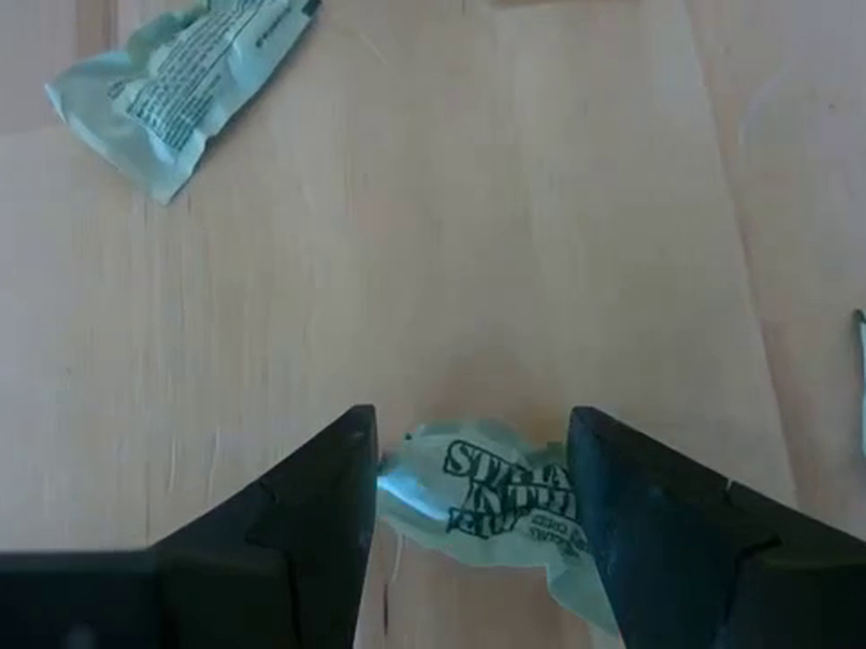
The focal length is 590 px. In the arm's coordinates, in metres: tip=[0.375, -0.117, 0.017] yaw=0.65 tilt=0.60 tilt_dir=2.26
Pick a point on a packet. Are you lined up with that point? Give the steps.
Packet: pixel (491, 511)
Where the gripper would land, going straight down: (476, 431)
Gap right in the picture ≈ 0.003 m
Gap up in the picture ≈ -0.015 m
Picture right, in the arm's axes = (cos(yaw), sin(yaw)) = (cos(0.65), sin(0.65)) = (0.796, 0.605)
Picture up, in the arm's axes = (-sin(yaw), cos(yaw)) = (-0.605, 0.796)
Move = gap right × picture right + gap up × picture up = 0.003 × (0.796, 0.605) + (-0.015) × (-0.605, 0.796) = (0.011, -0.010) m
Goal = tip + move = (0.375, -0.117) + (0.011, -0.010) = (0.386, -0.127) m
Length of the move = √(0.011² + (-0.010)²) = 0.015 m
Lined up (within 0.02 m)? 0.015 < 0.02, so yes
